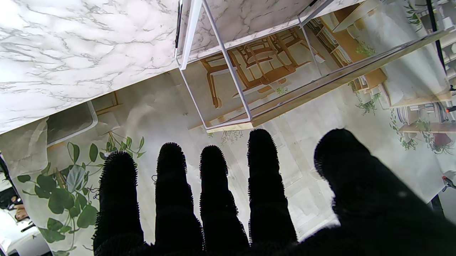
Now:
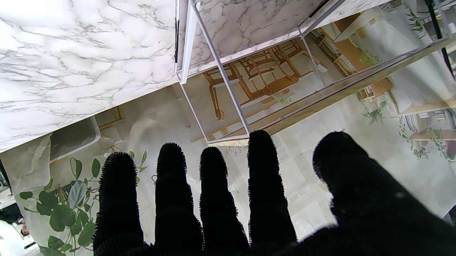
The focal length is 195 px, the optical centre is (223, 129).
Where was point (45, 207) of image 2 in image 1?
[44, 190]
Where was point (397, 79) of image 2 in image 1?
[391, 72]
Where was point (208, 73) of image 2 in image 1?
[206, 60]
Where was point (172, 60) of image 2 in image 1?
[173, 46]
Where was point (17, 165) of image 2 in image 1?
[14, 149]
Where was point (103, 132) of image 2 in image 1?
[101, 118]
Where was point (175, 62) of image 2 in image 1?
[175, 47]
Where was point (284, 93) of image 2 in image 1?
[281, 83]
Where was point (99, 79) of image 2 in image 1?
[100, 62]
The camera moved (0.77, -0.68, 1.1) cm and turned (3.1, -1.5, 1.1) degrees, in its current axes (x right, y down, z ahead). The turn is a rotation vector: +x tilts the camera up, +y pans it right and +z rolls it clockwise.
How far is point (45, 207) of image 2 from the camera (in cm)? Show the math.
In image 1: (44, 190)
Lens distortion: small
With the camera's turn undone = (44, 190) rotated by (-3.1, 1.5, -1.1) degrees = (51, 204)
Shift in x = 51 − 45 = 6 px, too small to triangulate
Depth ≈ 58.8 cm
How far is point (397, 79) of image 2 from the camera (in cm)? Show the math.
In image 1: (391, 72)
Lens distortion: small
With the camera's turn undone = (391, 72) rotated by (-3.1, 1.5, -1.1) degrees = (396, 79)
Shift in x = 396 − 397 = -1 px, too small to triangulate
Depth ≈ 97.2 cm
